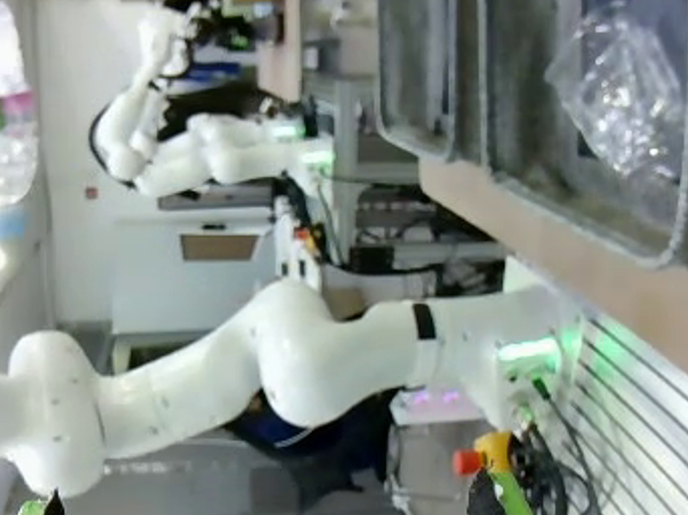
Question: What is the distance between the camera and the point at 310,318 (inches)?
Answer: ~34.1 in.

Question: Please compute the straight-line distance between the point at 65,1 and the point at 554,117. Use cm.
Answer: ~495.3 cm.

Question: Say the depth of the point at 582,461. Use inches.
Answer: ~34.3 in.

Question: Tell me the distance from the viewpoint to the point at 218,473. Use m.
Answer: ~4.164 m.

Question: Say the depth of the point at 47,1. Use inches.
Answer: ~186.5 in.

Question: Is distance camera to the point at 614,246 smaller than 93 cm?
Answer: Yes.

